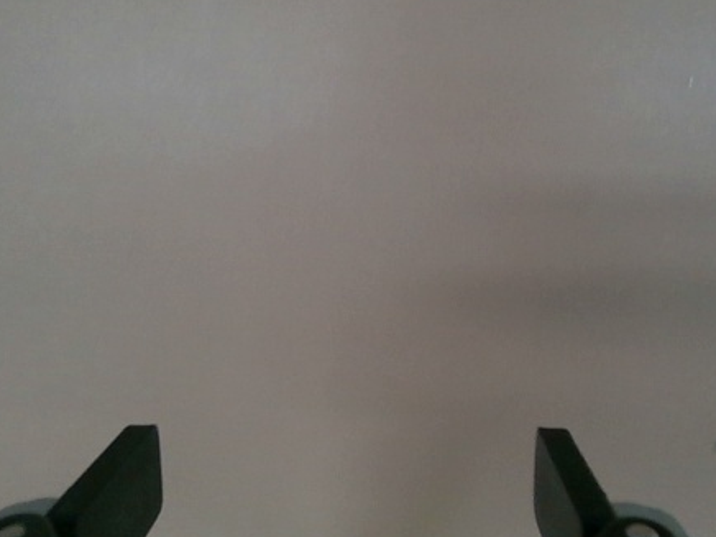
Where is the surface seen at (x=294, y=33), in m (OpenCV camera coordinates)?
(-0.061, -0.225, 0.598)

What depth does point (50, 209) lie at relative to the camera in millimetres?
649

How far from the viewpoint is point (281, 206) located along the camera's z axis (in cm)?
63.6

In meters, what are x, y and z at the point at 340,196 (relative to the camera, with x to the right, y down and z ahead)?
(-0.017, -0.072, 0.631)

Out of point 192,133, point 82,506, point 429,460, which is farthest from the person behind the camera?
point 429,460

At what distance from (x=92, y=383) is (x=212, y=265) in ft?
0.604

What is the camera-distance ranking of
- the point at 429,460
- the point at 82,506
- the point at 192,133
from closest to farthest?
1. the point at 82,506
2. the point at 192,133
3. the point at 429,460

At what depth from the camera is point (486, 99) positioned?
1.977ft

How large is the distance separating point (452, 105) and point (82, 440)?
523 millimetres

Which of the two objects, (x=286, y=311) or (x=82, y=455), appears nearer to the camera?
(x=286, y=311)

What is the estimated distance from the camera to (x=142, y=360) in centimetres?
68.0

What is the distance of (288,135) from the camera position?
0.620 metres

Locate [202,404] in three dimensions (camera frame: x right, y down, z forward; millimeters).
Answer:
(-163, 142, 688)

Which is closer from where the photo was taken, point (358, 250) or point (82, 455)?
point (358, 250)

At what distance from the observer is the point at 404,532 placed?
2.327 feet

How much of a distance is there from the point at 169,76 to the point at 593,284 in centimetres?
46.9

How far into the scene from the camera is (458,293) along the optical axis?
0.647 m

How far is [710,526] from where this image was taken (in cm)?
69.1

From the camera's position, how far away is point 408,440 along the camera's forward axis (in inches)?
27.00

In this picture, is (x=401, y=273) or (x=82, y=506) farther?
(x=401, y=273)

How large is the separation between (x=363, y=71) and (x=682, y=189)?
1.104ft

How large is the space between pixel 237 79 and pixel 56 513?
54.4 cm

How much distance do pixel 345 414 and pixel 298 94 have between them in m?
0.333
